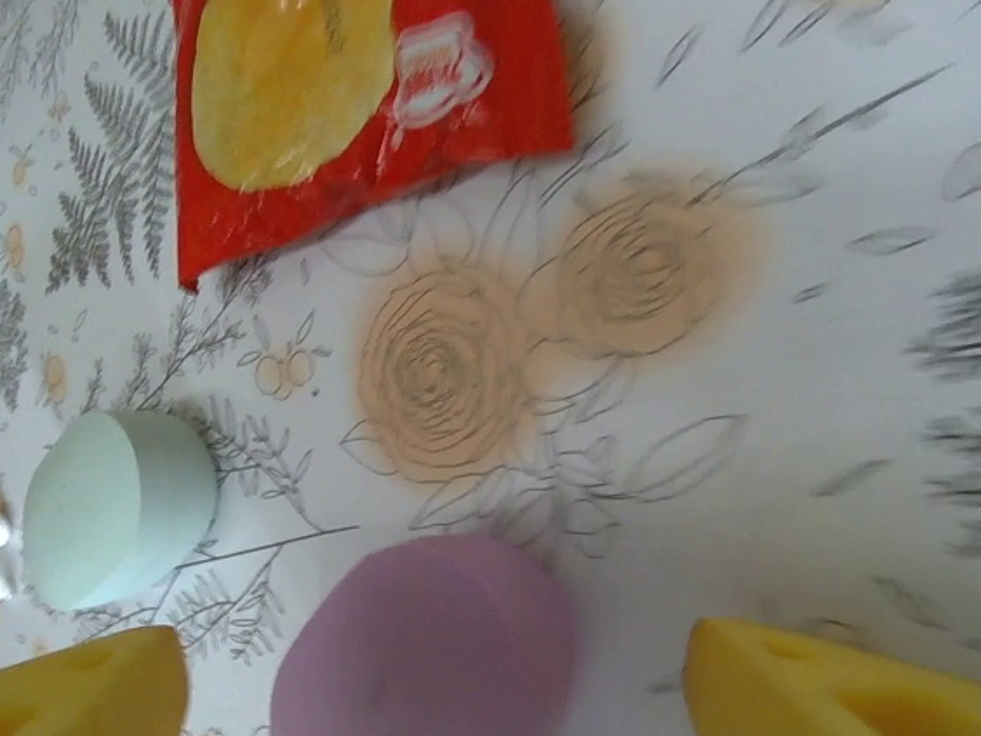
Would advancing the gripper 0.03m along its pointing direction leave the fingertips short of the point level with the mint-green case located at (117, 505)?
yes
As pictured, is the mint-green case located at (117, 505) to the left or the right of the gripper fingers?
left
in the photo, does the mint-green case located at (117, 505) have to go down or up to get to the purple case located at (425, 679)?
down
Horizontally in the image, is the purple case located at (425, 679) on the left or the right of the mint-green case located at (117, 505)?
right
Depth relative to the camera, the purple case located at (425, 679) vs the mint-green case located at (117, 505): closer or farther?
closer
